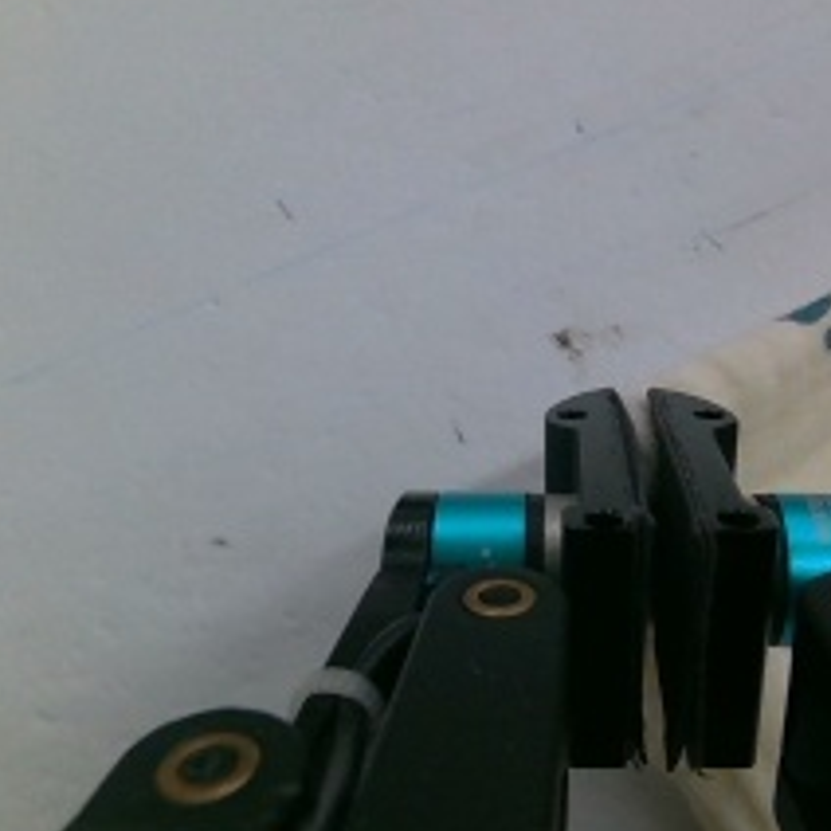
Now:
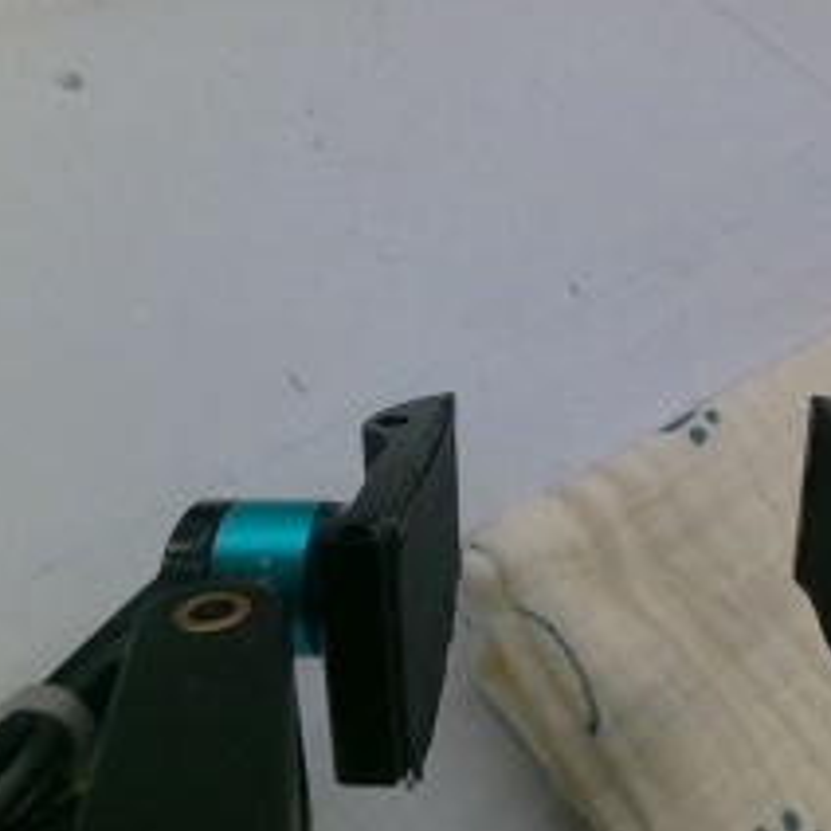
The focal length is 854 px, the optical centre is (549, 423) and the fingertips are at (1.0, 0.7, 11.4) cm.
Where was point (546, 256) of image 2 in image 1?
[550, 95]
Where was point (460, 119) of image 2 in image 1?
out of view
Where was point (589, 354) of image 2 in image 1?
[595, 188]
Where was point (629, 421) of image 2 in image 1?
[634, 251]
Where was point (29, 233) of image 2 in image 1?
[12, 68]
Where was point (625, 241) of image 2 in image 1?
[635, 83]
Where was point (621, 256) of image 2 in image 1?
[630, 97]
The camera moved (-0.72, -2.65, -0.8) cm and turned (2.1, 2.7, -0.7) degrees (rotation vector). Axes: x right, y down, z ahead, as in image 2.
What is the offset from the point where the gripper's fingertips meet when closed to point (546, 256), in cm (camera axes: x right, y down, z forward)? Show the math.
Match in image 1: (550, 95)
Lens distortion: small
With the camera's turn undone = (550, 95) rotated by (-2.1, -2.7, 0.7) degrees = (514, 130)
Shift in y = 130 − 256 = -126 px
Pixels from centre = 130 − 423 = -293 px
Depth = (focal length × move down − pixels from centre × move ahead) / shift = (854 × (-2.65) − (-293) × (-0.8)) / (-126) = (-2263.1 − 234.4) / (-126) = -2497.5 / (-126) = 19.8 cm
Right of the camera = (x − centre x) × depth / focal length = (546 − 549) × 19.8 / 854 = -0.1 cm
Down from the camera = (y − centre y) × depth / focal length = (256 − 423) × 19.8 / 854 = -3.9 cm
From the fingertips = (right, down, depth) − fingertips = (-0.1, -3.9, 19.8) − (1.0, 0.7, 11.4) = (-1.1, -4.6, 8.4) cm
Is that point where the fingertips would close? no
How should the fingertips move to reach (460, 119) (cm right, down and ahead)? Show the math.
Match in image 1: out of view, so can't triangulate
Depth ≈ 22.1 cm
Right of the camera = (x − centre x) × depth / focal length = (460 − 549) × 22.1 / 854 = -2.3 cm
Down from the camera = (y − centre y) × depth / focal length = (119 − 423) × 22.1 / 854 = -7.9 cm
From the fingertips = (right, down, depth) − fingertips = (-2.3, -7.9, 22.1) − (1.0, 0.7, 11.4) = (-3.3, -8.6, 10.7) cm
Is that point where the fingertips would close? no
